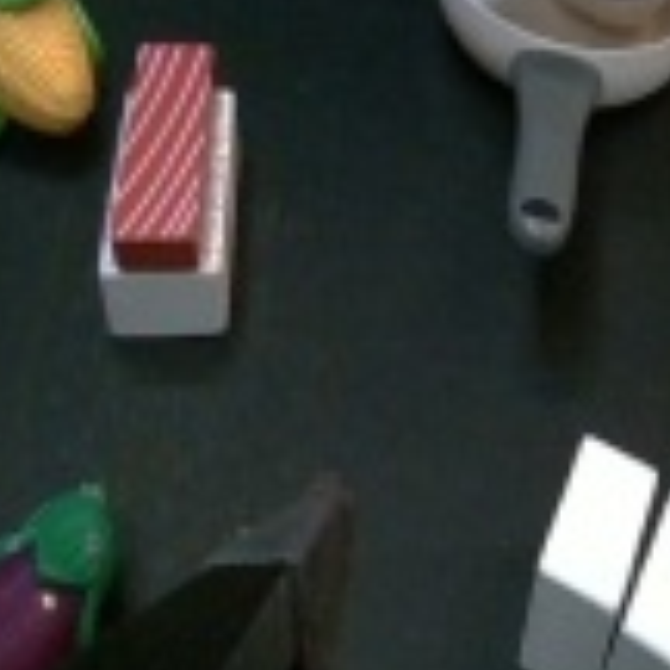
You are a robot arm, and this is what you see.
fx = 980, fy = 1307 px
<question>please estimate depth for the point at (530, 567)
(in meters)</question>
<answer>0.271 m</answer>
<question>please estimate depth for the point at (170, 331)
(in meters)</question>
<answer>0.320 m</answer>
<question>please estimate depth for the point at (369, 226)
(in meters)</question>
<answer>0.347 m</answer>
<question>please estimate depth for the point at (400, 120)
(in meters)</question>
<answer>0.378 m</answer>
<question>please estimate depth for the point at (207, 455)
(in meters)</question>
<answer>0.296 m</answer>
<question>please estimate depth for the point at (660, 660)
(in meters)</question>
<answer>0.212 m</answer>
